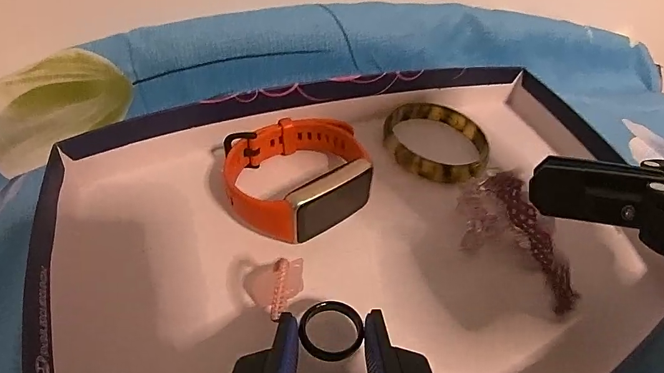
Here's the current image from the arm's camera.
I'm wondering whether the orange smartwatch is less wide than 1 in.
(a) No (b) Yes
a
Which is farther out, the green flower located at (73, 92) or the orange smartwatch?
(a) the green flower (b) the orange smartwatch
a
